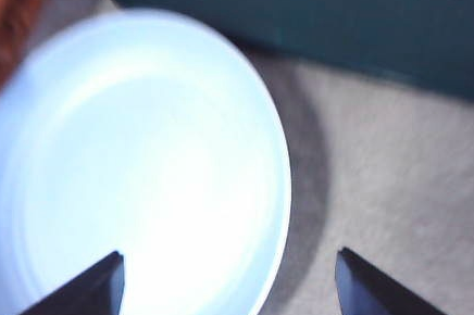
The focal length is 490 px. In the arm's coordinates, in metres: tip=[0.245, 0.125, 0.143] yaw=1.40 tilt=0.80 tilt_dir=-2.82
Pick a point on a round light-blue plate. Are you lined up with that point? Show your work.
Round light-blue plate: at (36, 171)
Where the gripper would land if it went straight down: (337, 284)
Gap right in the image: about -0.181 m
Gap up in the image: about 0.068 m
Image right, in the arm's axes = (cos(yaw), sin(yaw)) = (cos(1.40), sin(1.40)) = (0.170, 0.985)
Image up, in the arm's axes = (-sin(yaw), cos(yaw)) = (-0.985, 0.170)
Move = gap right * image right + gap up * image up = -0.181 * (0.170, 0.985) + 0.068 * (-0.985, 0.170) = (-0.098, -0.167) m
New position = tip + move = (0.245, 0.125) + (-0.098, -0.167) = (0.147, -0.042) m
Distance to move = sqrt((-0.098)^2 + (-0.167)^2) = 0.194 m
Lined up (within 0.02 m)? 0.194 >= 0.02, so no
